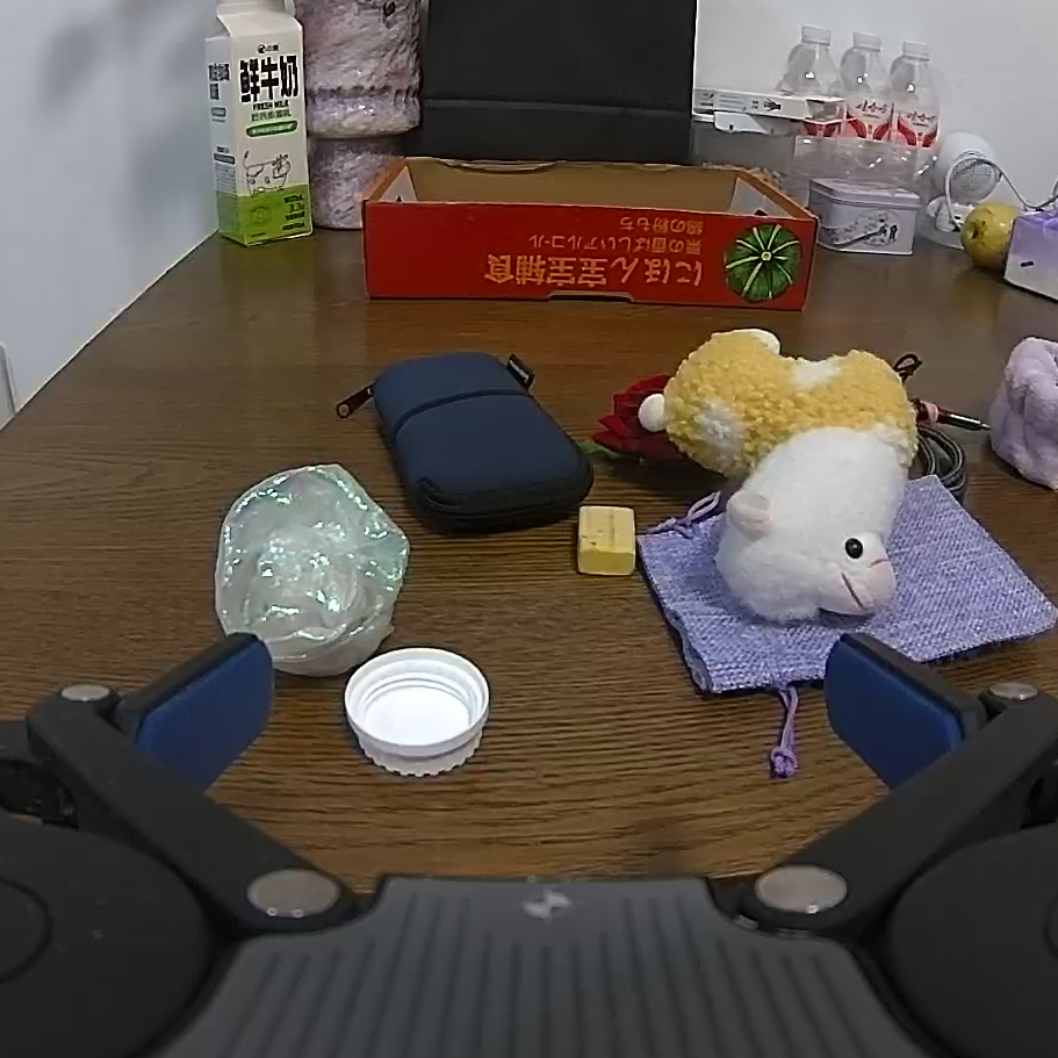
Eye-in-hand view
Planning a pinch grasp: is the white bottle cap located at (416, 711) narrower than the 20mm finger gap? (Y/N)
N
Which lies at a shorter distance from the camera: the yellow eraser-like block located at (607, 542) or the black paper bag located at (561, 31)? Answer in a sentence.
Of the black paper bag located at (561, 31) and the yellow eraser-like block located at (607, 542), the one nearer the lens is the yellow eraser-like block.
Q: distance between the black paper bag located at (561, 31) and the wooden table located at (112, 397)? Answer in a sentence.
The black paper bag located at (561, 31) and the wooden table located at (112, 397) sit about 533mm from each other.
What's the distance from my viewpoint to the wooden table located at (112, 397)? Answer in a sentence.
The estimated depth of the wooden table located at (112, 397) from the camera is 451mm.
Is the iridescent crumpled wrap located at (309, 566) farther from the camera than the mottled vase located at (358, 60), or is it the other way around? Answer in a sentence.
Of the two, the iridescent crumpled wrap located at (309, 566) and the mottled vase located at (358, 60), the farther is the mottled vase.
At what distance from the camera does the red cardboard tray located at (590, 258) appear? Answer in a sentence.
The depth of the red cardboard tray located at (590, 258) is 606mm.
